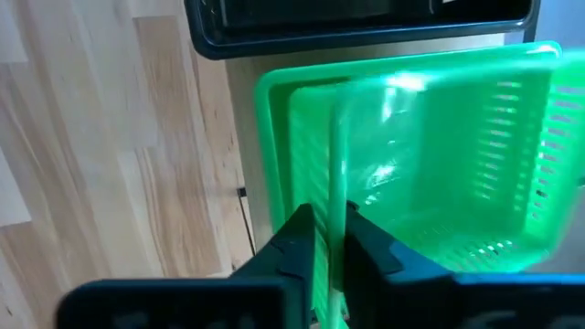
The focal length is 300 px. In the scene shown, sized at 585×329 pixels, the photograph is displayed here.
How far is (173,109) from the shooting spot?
0.982 feet

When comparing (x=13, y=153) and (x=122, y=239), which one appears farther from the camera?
(x=122, y=239)

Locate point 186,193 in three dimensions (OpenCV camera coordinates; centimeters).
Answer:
(-12.3, 3.1, 32.9)

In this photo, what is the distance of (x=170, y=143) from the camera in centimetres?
30.8

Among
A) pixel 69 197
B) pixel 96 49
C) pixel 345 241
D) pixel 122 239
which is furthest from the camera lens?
pixel 122 239

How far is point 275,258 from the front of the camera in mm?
66

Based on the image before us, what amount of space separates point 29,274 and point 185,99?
0.796 feet

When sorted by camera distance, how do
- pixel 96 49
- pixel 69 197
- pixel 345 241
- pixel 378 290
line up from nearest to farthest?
pixel 378 290 < pixel 345 241 < pixel 96 49 < pixel 69 197

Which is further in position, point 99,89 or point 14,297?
point 14,297

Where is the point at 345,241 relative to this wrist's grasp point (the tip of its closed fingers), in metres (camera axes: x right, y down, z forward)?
(0.003, 0.003, -0.026)

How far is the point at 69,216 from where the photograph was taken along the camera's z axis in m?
0.298

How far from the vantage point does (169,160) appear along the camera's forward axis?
1.026 ft

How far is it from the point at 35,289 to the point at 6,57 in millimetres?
232

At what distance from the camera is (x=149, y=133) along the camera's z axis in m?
0.299

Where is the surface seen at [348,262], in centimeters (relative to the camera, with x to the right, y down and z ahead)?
(1.4, 2.7, 8.2)

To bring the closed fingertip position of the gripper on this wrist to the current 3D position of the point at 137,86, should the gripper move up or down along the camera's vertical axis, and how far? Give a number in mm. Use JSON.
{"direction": "up", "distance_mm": 95}

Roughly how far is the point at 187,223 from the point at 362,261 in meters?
0.306

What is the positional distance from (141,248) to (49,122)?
0.156m

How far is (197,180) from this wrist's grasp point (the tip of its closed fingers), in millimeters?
251

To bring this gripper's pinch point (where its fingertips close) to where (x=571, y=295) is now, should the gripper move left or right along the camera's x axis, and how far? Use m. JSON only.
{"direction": "right", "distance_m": 0.022}

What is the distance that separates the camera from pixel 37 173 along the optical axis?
10.96 inches

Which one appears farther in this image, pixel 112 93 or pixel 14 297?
pixel 14 297

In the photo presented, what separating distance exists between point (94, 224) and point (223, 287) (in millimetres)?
345

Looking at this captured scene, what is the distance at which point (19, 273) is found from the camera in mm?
299

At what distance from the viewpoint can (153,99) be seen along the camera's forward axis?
0.954 feet

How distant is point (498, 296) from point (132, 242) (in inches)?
14.32

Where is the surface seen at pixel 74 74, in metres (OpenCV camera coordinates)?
(-0.202, -0.083, 0.265)
